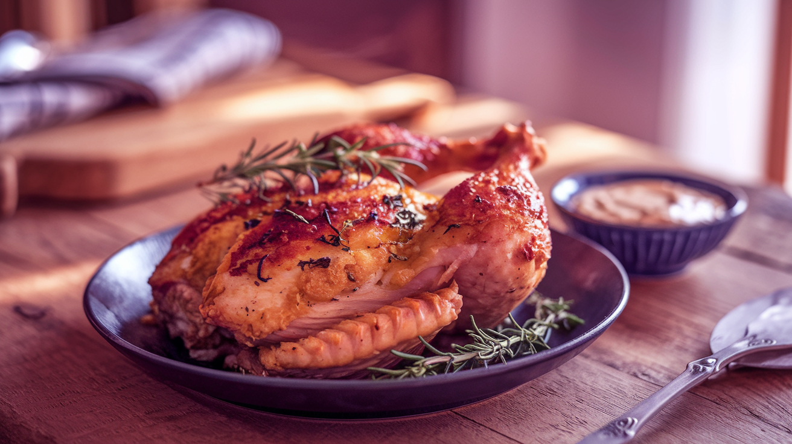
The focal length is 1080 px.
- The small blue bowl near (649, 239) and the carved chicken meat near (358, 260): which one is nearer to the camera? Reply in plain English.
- For the small blue bowl near (649, 239) versus the carved chicken meat near (358, 260), closer to the camera is the carved chicken meat.
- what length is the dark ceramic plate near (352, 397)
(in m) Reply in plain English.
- The actual length of the dark ceramic plate near (352, 397) is close to 0.232 metres.
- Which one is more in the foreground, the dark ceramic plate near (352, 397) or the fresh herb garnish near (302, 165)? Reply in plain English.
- For the dark ceramic plate near (352, 397) versus the fresh herb garnish near (302, 165), closer to the camera is the dark ceramic plate.
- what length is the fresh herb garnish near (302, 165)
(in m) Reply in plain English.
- In the real world, the longest dimension of the fresh herb garnish near (302, 165) is about 0.125 metres.
